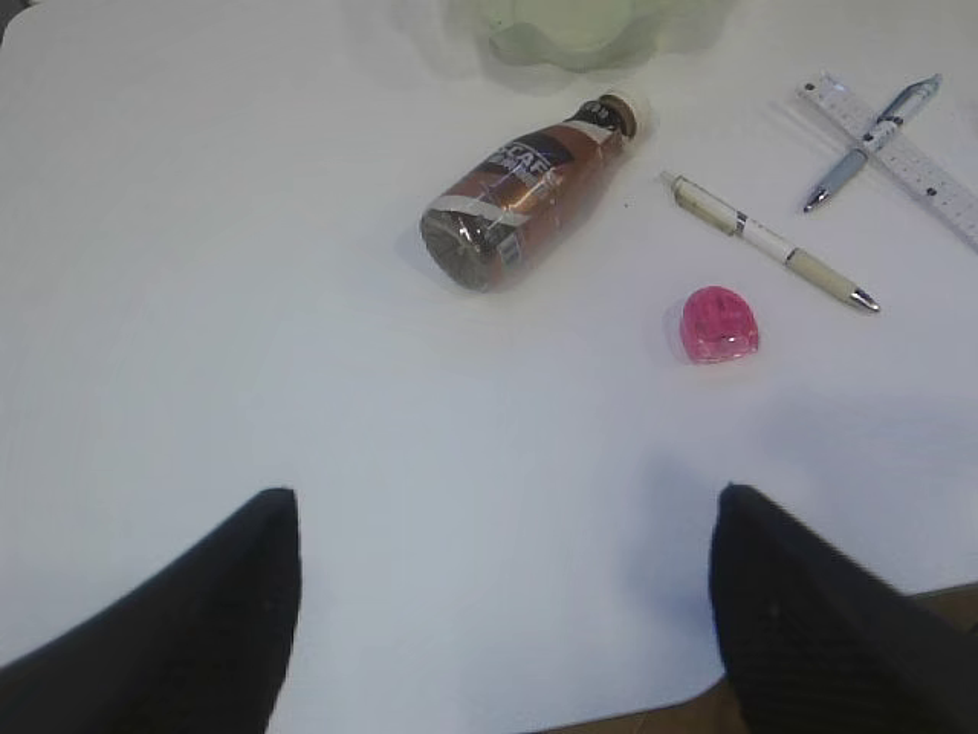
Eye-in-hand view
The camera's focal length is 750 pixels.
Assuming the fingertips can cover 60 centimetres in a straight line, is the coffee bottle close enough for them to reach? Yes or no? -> yes
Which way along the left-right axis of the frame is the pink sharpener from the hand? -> right
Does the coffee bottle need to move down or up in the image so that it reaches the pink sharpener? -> down
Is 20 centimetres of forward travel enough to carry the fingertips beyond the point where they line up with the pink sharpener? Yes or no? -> no
